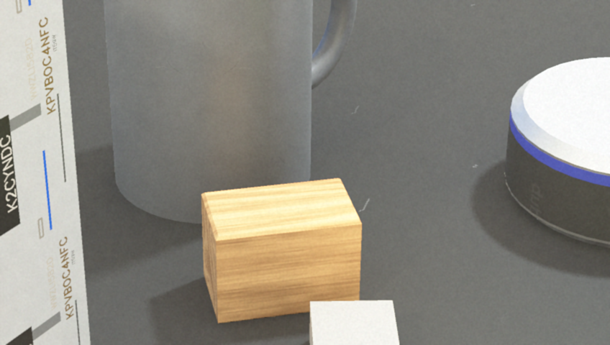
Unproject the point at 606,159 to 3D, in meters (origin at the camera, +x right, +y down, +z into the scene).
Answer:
(0.099, -0.004, 0.475)

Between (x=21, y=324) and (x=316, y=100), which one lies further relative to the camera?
(x=316, y=100)

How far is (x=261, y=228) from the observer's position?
1.444 ft

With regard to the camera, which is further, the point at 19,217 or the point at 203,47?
the point at 203,47

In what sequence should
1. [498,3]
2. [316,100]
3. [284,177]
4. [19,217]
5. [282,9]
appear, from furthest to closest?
[498,3] > [316,100] > [284,177] > [282,9] > [19,217]

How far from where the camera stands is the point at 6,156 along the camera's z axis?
1.042ft

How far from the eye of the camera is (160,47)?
1.544 feet

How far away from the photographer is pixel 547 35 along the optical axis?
636 mm

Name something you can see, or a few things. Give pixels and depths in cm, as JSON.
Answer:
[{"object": "block", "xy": [280, 249], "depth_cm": 44.2}]

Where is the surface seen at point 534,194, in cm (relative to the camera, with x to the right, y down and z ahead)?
(7.9, 0.8, 49.7)

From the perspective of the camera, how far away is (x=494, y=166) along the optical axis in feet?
1.765

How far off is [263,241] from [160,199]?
7.3 centimetres

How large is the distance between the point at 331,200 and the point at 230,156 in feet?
0.166

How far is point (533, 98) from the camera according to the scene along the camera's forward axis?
510mm

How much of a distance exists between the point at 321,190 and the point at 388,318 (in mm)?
51

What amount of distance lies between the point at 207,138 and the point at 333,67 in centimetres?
8.6

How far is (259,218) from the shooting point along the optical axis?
44.5 centimetres

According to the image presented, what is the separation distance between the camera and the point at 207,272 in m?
0.464
